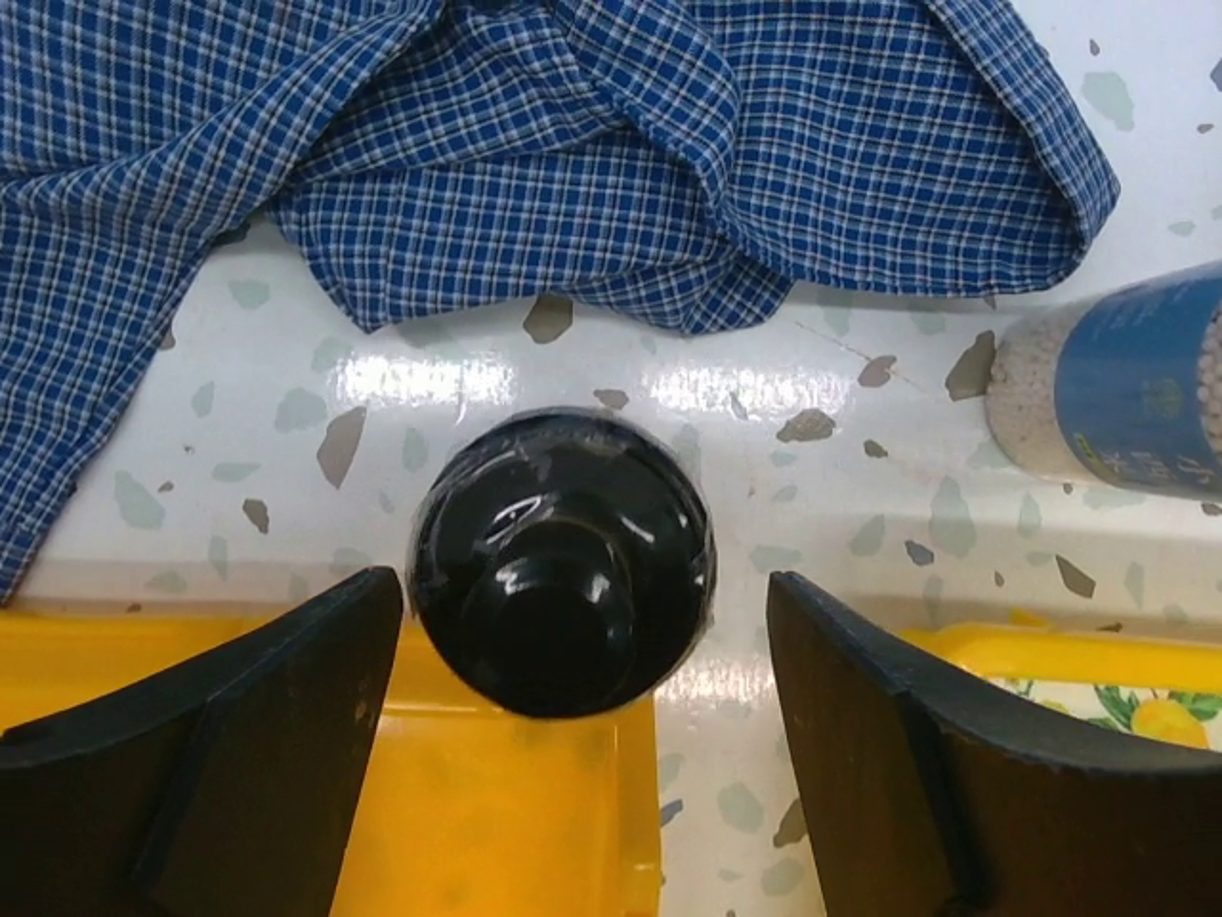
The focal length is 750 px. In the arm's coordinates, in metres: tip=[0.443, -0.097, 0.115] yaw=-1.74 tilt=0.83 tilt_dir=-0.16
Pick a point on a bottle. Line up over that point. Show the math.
Bottle: at (562, 581)
Going straight down, the gripper lands at: (582, 587)
Error right in the image ≈ -0.001 m
Error up in the image ≈ 0.010 m
Image right, in the arm's axes = (cos(yaw), sin(yaw)) = (cos(-1.74), sin(-1.74)) = (-0.168, -0.986)
Image up, in the arm's axes = (-sin(yaw), cos(yaw)) = (0.986, -0.168)
Move = error right · image right + error up · image up = -0.001 · (-0.168, -0.986) + 0.010 · (0.986, -0.168) = (0.010, -0.001) m
Goal = tip + move = (0.443, -0.097) + (0.010, -0.001) = (0.453, -0.098) m
Length of the move = √(0.010² + (-0.001)²) = 0.010 m
Lined up before the move (within 0.02 m)? 0.010 < 0.02, so yes
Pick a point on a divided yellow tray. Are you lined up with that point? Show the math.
Divided yellow tray: at (493, 812)
Going straight down, the gripper lands at: (582, 587)
Error right in the image ≈ -0.035 m
Error up in the image ≈ -0.093 m
Image right, in the arm's axes = (cos(yaw), sin(yaw)) = (cos(-1.74), sin(-1.74)) = (-0.168, -0.986)
Image up, in the arm's axes = (-sin(yaw), cos(yaw)) = (0.986, -0.168)
Move = error right · image right + error up · image up = -0.035 · (-0.168, -0.986) + (-0.093) · (0.986, -0.168) = (-0.086, 0.050) m
Goal = tip + move = (0.443, -0.097) + (-0.086, 0.050) = (0.357, -0.047) m
Length of the move = √((-0.086)² + 0.050²) = 0.099 m
Lined up (within 0.02 m)? 0.099 ≥ 0.02, so no
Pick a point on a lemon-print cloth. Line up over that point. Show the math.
Lemon-print cloth: at (1180, 717)
Going straight down, the gripper lands at: (582, 587)
Error right in the image ≈ 0.189 m
Error up in the image ≈ -0.058 m
Image right, in the arm's axes = (cos(yaw), sin(yaw)) = (cos(-1.74), sin(-1.74)) = (-0.168, -0.986)
Image up, in the arm's axes = (-sin(yaw), cos(yaw)) = (0.986, -0.168)
Move = error right · image right + error up · image up = 0.189 · (-0.168, -0.986) + (-0.058) · (0.986, -0.168) = (-0.089, -0.177) m
Goal = tip + move = (0.443, -0.097) + (-0.089, -0.177) = (0.354, -0.274) m
Length of the move = √((-0.089)² + (-0.177)²) = 0.198 m
Lined up before the move (within 0.02 m)? 0.198 ≥ 0.02, so no
